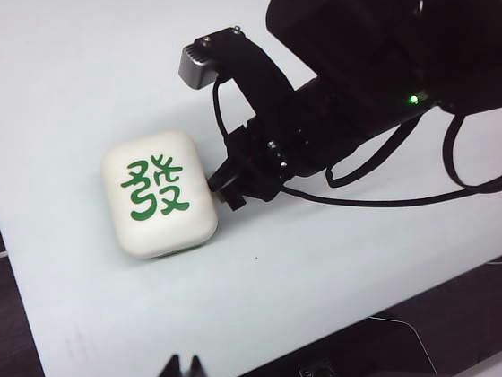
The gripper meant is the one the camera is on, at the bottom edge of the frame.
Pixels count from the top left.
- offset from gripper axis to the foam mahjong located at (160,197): Left 45 millimeters, down 77 millimeters
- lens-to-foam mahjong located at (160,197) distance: 338 millimeters
